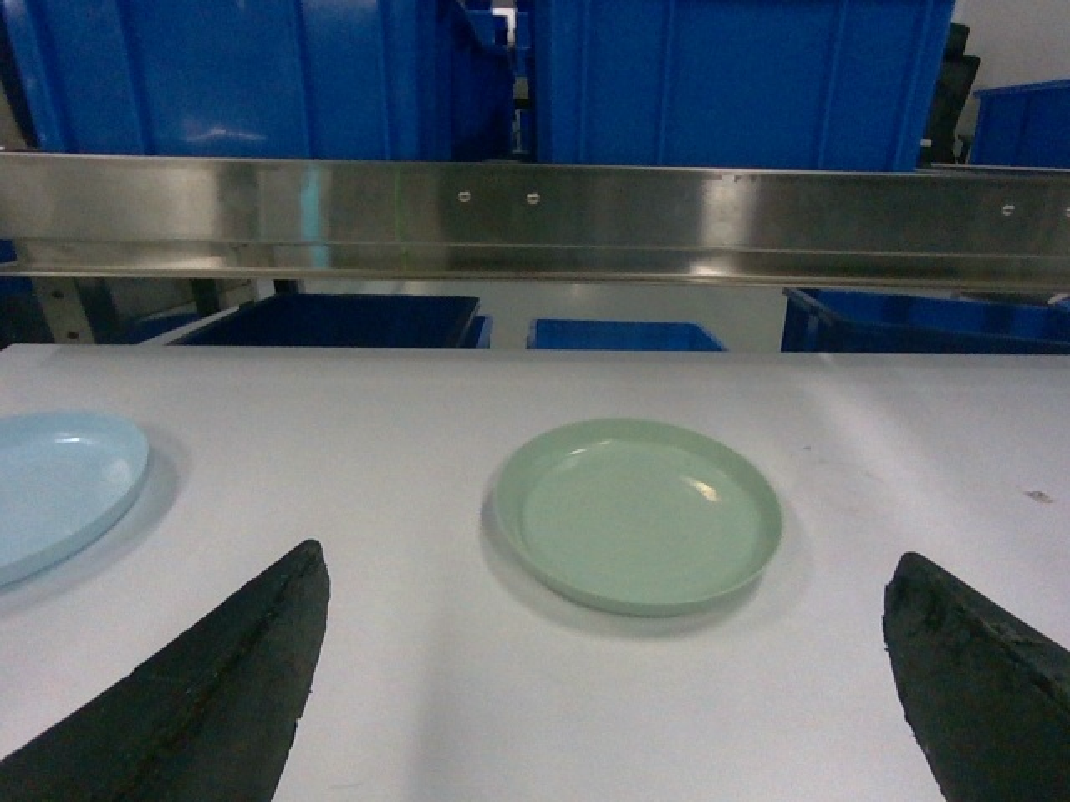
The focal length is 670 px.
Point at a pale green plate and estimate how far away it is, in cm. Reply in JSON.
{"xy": [636, 513], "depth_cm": 44.6}
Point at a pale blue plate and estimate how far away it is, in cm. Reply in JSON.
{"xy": [50, 488], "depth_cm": 44.9}
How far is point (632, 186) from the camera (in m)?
0.555
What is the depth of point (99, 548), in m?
0.405
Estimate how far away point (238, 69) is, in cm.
52.7
